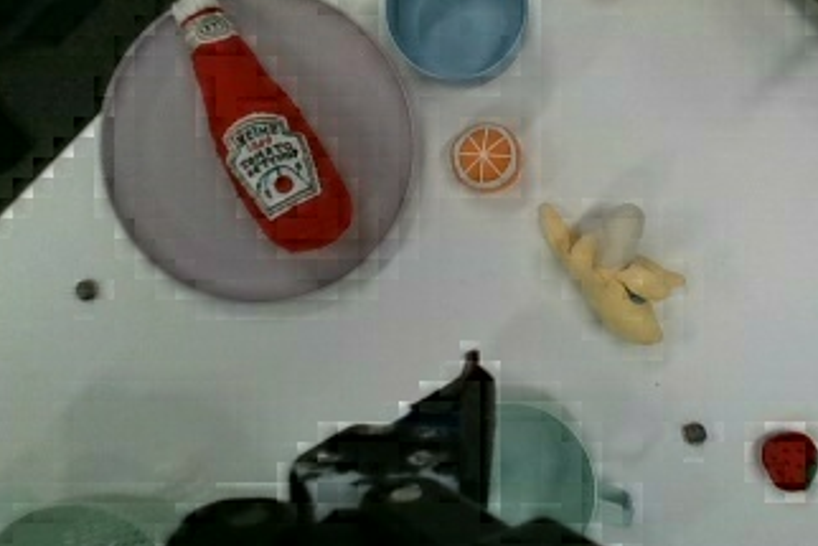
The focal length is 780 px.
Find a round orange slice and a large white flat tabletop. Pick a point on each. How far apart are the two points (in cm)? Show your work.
Round orange slice: pixel (486, 156), depth ≈ 59.7 cm
Large white flat tabletop: pixel (786, 209), depth ≈ 62.5 cm
Offset across the image ≈ 24.1 cm
Depth offset = 62.5 − 59.7 = 2.8 cm
Distance = √(offset across the image² + depth offset²) = √(24.1² + 2.8²) = 24.3 cm
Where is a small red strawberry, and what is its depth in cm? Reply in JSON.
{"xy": [788, 458], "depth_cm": 60.4}
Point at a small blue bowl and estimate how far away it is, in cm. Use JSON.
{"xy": [455, 13], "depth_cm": 60.1}
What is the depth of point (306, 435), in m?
0.60
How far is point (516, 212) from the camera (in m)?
0.61
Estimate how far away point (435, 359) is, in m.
0.61
